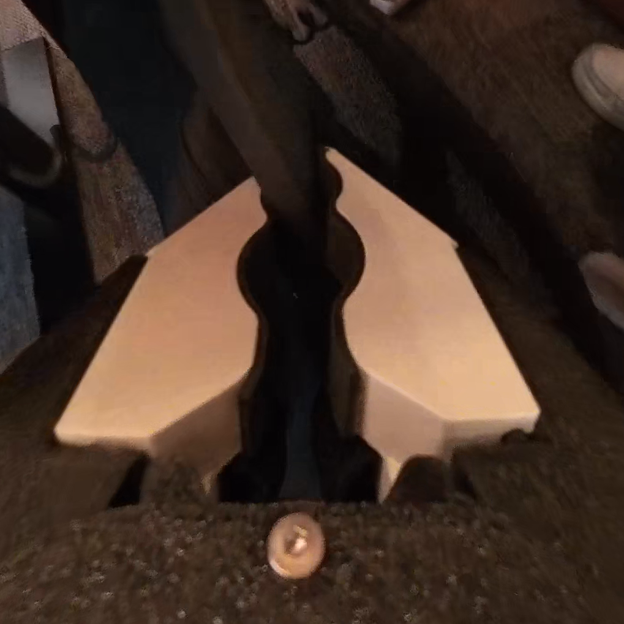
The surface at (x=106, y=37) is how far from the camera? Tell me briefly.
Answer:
123 mm, roughly.
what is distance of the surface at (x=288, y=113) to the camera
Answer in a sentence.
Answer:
I'd say 105 mm.
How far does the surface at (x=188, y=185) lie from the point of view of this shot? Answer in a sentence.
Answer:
That's 133 mm.
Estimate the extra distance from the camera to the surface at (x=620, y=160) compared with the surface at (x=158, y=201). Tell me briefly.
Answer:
Looks like 503 mm.
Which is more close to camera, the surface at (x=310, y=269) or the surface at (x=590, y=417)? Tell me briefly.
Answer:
The surface at (x=590, y=417), I think.
